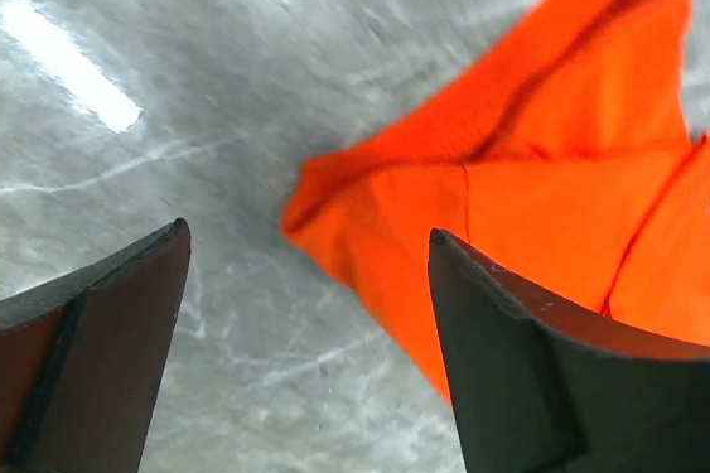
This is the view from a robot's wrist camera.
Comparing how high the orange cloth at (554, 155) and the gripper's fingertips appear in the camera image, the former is higher.
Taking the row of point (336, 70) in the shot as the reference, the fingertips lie below it.
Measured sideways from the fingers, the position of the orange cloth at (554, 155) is 110mm right.
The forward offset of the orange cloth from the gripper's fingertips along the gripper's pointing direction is 74mm.
